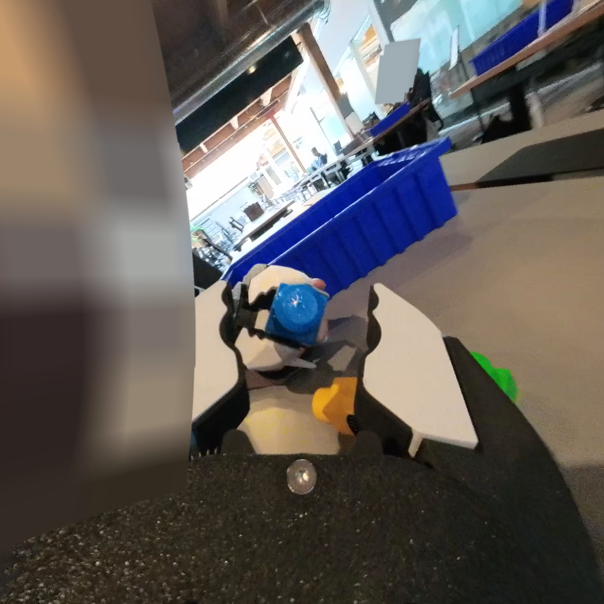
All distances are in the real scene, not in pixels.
Please give distance of point (468, 372) from point (346, 148). around 167.9in
Would point (537, 342) be more than 5in from the camera in this shot? (Y/N) Y
Depth of point (346, 148) from the viewer? around 144.1in
please estimate depth for point (402, 121) around 106.7in
What distance separates point (468, 372) from the camera? around 2.9in
Point (373, 203) vs point (538, 61), which is nearer the lens? point (373, 203)
